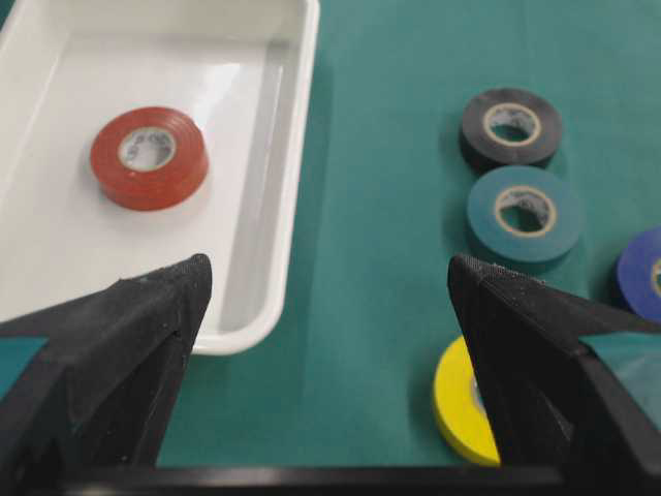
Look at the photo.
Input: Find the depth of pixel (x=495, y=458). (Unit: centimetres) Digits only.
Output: 33.3
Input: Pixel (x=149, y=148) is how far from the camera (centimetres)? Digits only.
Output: 44.5
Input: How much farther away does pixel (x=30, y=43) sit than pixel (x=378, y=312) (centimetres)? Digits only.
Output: 8.9
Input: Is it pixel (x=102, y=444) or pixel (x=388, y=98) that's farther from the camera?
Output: pixel (x=388, y=98)
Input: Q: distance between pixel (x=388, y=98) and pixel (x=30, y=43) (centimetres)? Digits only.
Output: 26.7
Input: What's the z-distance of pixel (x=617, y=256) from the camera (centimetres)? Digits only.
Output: 41.1
